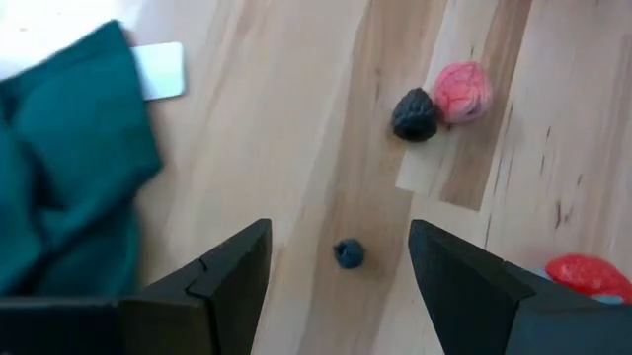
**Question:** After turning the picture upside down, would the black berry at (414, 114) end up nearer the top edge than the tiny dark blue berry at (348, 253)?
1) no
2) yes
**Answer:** 1) no

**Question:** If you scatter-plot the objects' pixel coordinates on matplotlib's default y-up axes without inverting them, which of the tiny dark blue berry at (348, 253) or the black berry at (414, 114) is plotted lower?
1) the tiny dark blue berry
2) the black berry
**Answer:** 2) the black berry

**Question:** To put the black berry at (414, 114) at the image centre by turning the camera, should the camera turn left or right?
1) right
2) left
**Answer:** 1) right

